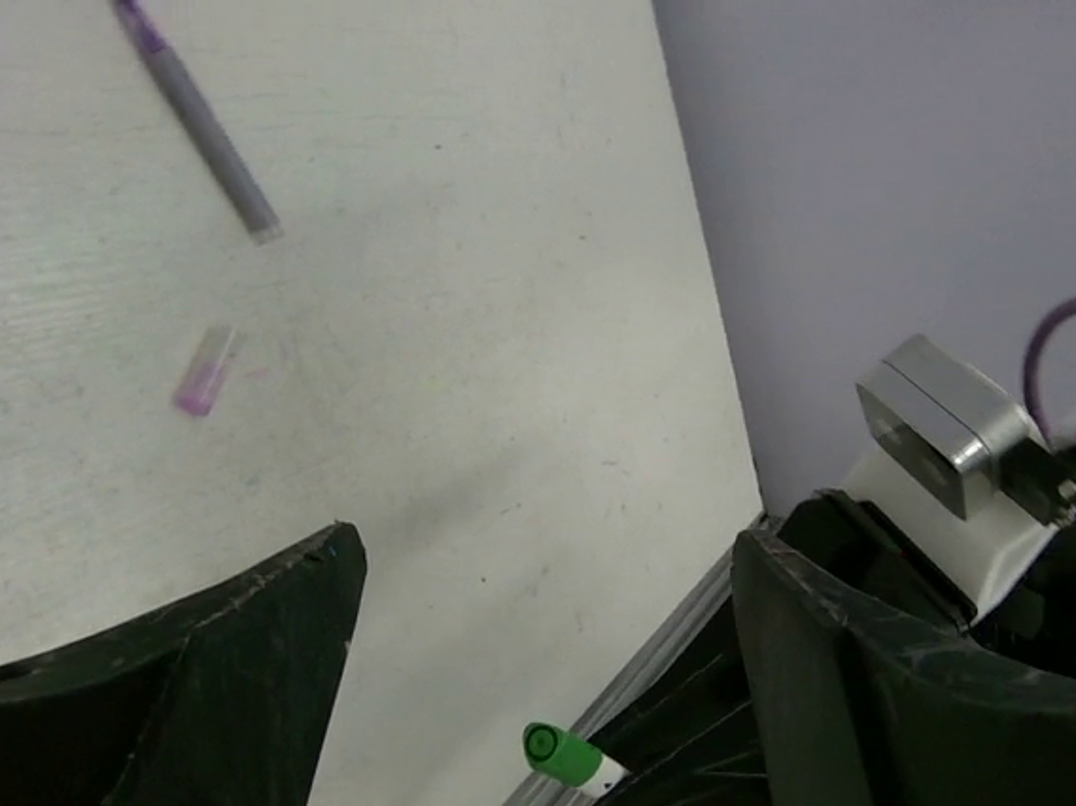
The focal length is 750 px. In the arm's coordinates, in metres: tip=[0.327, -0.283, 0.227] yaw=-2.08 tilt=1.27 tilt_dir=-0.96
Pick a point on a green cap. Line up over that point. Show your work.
Green cap: pixel (560, 755)
Going straight down, the gripper lands at: (97, 557)
Offset right in the image: about 0.044 m
Offset up in the image: about -0.053 m
Image right, in the arm's axes = (cos(yaw), sin(yaw)) = (cos(-2.08), sin(-2.08)) = (-0.487, -0.873)
Image up, in the arm's axes = (-sin(yaw), cos(yaw)) = (0.873, -0.487)
Move = offset right * image right + offset up * image up = 0.044 * (-0.487, -0.873) + (-0.053) * (0.873, -0.487) = (-0.068, -0.013) m
New position = tip + move = (0.327, -0.283) + (-0.068, -0.013) = (0.259, -0.296) m
Distance to move = sqrt((-0.068)^2 + (-0.013)^2) = 0.069 m
Lined up before the move (within 0.02 m)? 0.069 >= 0.02, so no
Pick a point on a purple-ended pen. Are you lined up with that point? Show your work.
Purple-ended pen: pixel (199, 120)
Going straight down, the gripper lands at: (97, 557)
Offset right in the image: about 0.016 m
Offset up in the image: about 0.180 m
Image right, in the arm's axes = (cos(yaw), sin(yaw)) = (cos(-2.08), sin(-2.08)) = (-0.487, -0.873)
Image up, in the arm's axes = (-sin(yaw), cos(yaw)) = (0.873, -0.487)
Move = offset right * image right + offset up * image up = 0.016 * (-0.487, -0.873) + 0.180 * (0.873, -0.487) = (0.149, -0.102) m
New position = tip + move = (0.327, -0.283) + (0.149, -0.102) = (0.476, -0.385) m
Distance to move = sqrt(0.149^2 + (-0.102)^2) = 0.181 m
Lined up (within 0.02 m)? 0.181 >= 0.02, so no
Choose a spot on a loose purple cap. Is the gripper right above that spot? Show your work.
Loose purple cap: pixel (205, 369)
Going straight down, the gripper lands at: (97, 557)
Offset right in the image: about 0.033 m
Offset up in the image: about 0.078 m
Image right, in the arm's axes = (cos(yaw), sin(yaw)) = (cos(-2.08), sin(-2.08)) = (-0.487, -0.873)
Image up, in the arm's axes = (-sin(yaw), cos(yaw)) = (0.873, -0.487)
Move = offset right * image right + offset up * image up = 0.033 * (-0.487, -0.873) + 0.078 * (0.873, -0.487) = (0.052, -0.067) m
New position = tip + move = (0.327, -0.283) + (0.052, -0.067) = (0.379, -0.350) m
Distance to move = sqrt(0.052^2 + (-0.067)^2) = 0.085 m
Lined up (within 0.02 m)? 0.085 >= 0.02, so no
